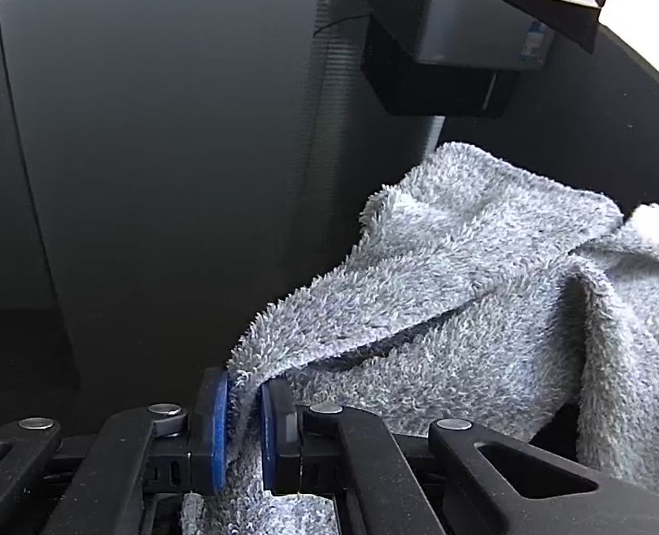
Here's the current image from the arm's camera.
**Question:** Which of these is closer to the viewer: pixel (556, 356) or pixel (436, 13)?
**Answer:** When pixel (556, 356) and pixel (436, 13) are compared by distance to the camera, the closer is pixel (556, 356).

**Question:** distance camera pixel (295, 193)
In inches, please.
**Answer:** From the viewpoint of this photo, pixel (295, 193) is 10.2 inches away.

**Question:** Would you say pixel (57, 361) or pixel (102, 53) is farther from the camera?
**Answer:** Out of pixel (57, 361) and pixel (102, 53), the one further from the camera is pixel (102, 53).

